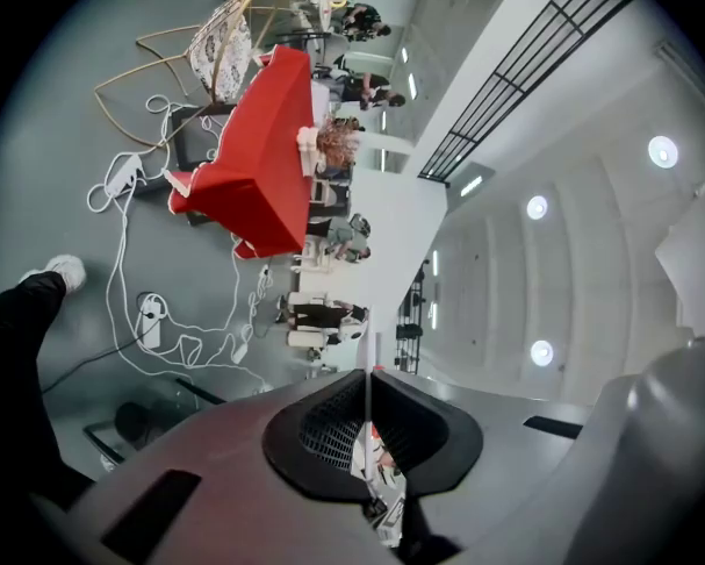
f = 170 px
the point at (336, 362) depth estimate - 517 centimetres
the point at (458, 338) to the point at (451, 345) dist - 36 centimetres
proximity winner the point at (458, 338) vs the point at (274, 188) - the point at (274, 188)
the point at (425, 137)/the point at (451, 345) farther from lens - the point at (451, 345)
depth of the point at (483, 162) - 320 centimetres
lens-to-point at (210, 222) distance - 106 centimetres
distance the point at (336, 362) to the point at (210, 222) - 506 centimetres
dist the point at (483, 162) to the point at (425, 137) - 180 centimetres
